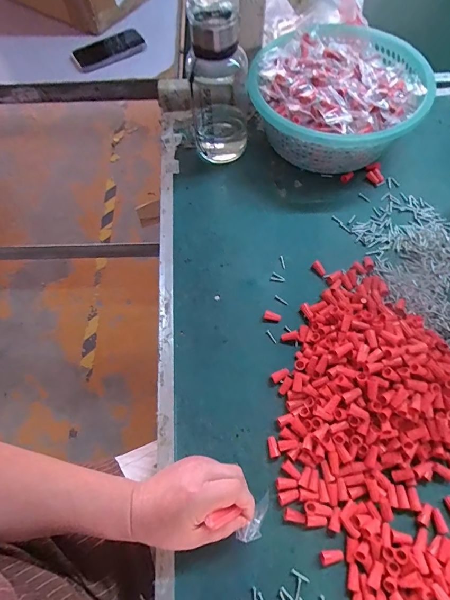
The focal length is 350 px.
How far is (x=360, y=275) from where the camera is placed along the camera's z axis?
1.637ft

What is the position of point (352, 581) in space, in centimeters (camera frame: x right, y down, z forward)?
(12.8, 28.3, 35.3)

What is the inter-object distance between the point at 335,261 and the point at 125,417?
0.884 metres

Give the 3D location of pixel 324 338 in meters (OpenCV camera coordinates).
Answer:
(0.126, 0.049, 0.445)

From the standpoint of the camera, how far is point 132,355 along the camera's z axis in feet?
4.025

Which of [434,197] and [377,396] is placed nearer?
[377,396]

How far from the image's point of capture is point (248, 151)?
618 mm

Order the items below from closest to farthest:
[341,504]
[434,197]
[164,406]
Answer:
[341,504] → [164,406] → [434,197]

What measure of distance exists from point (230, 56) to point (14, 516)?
0.583 meters

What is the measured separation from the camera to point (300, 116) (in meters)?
0.516

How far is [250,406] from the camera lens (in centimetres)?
44.0

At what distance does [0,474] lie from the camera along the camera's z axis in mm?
315

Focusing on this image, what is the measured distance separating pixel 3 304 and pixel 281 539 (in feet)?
4.376

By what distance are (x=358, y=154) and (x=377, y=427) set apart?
39.3 cm

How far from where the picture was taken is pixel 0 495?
30.7 cm

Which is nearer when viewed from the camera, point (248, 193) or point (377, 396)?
point (377, 396)

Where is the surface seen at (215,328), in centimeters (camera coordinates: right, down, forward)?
(-1.4, 3.9, 48.7)

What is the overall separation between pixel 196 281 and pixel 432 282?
336mm

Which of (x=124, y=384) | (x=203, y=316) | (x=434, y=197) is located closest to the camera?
(x=203, y=316)

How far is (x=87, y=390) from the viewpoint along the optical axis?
1.156 meters

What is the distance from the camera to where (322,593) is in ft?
1.159

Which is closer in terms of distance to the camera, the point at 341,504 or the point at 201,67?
the point at 341,504

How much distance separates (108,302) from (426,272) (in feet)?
3.665
